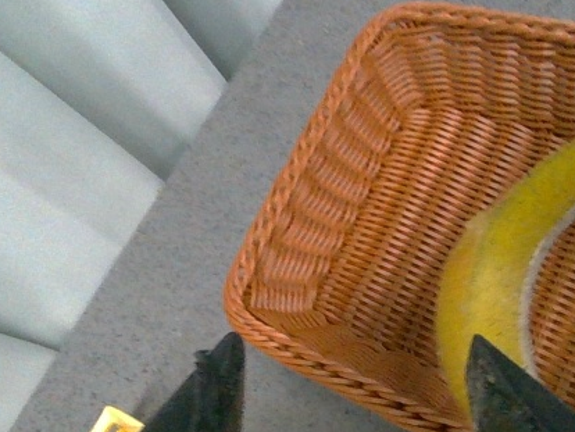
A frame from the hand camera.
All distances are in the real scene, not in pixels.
<question>Can you measure pixel (260, 152) to pixel (118, 60)?</question>
<answer>5.1 inches</answer>
<question>How far is pixel (556, 54) located from pixel (504, 296)?</question>
<answer>10.0 inches</answer>
<question>Is pixel (504, 296) less than 9 inches away from where the picture was taken?</question>
<answer>yes</answer>
